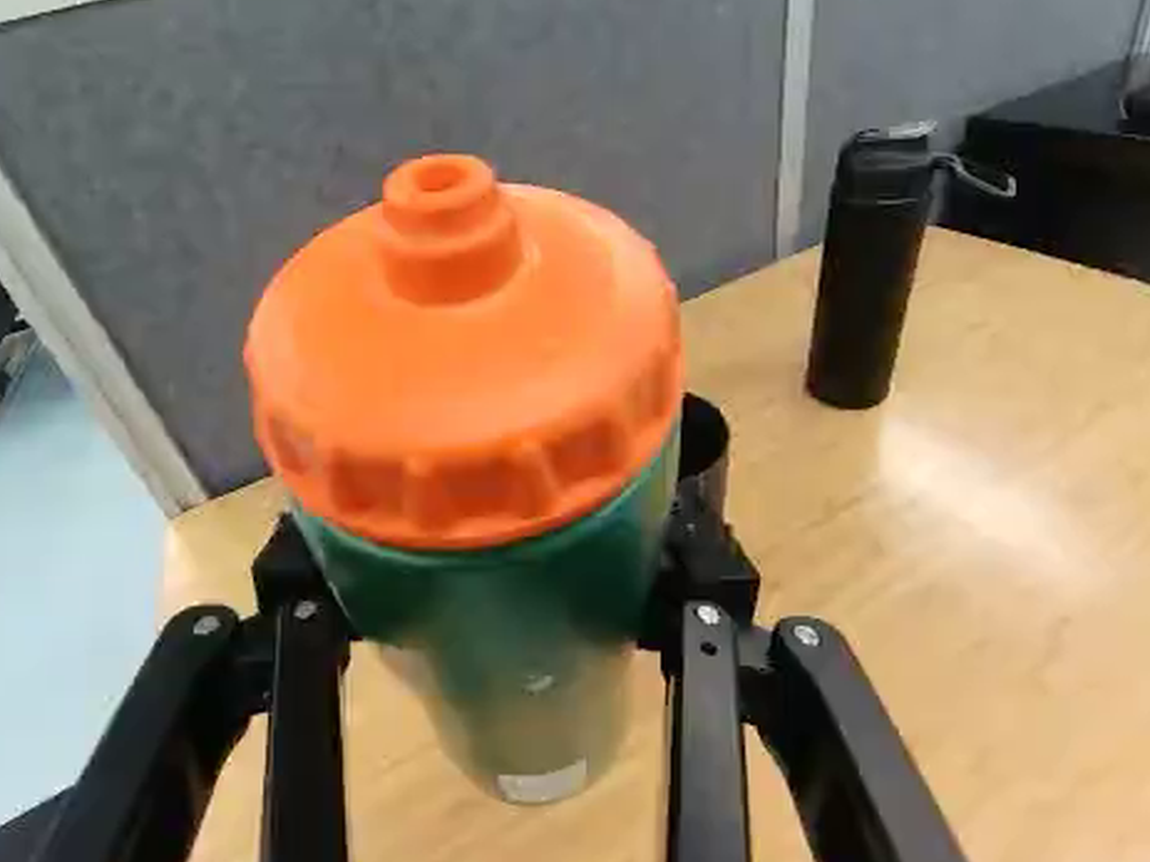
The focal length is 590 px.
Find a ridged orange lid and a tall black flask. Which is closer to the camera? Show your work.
Ridged orange lid: at (463, 356), depth ≈ 7.7 cm
Tall black flask: at (882, 195), depth ≈ 46.8 cm
Compare the depths: 7.7 < 46.8
Answer: ridged orange lid
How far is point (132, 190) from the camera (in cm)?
50.8
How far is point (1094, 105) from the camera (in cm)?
85.2
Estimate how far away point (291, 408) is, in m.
0.077
